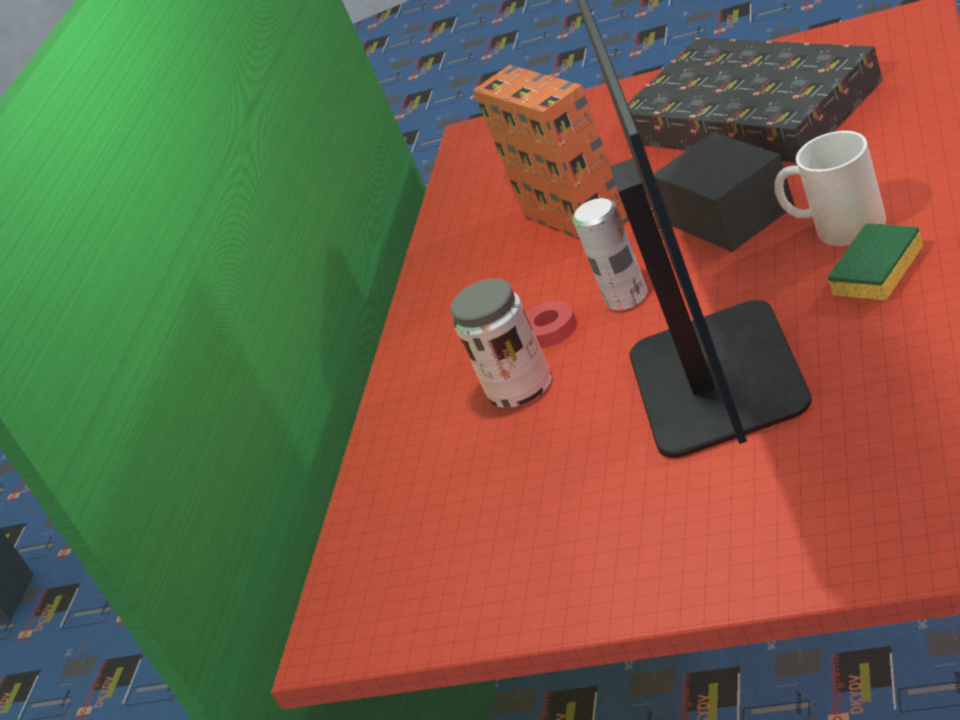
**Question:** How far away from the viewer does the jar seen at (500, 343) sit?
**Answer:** 1.78m

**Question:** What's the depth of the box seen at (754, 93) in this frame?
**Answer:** 2.10m

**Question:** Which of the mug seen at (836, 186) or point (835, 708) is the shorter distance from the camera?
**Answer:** the mug seen at (836, 186)

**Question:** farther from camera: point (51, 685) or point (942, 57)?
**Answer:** point (51, 685)

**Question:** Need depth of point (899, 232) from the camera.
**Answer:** 1.79m

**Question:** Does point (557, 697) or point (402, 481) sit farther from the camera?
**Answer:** point (557, 697)

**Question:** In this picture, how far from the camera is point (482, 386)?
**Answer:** 1.84m

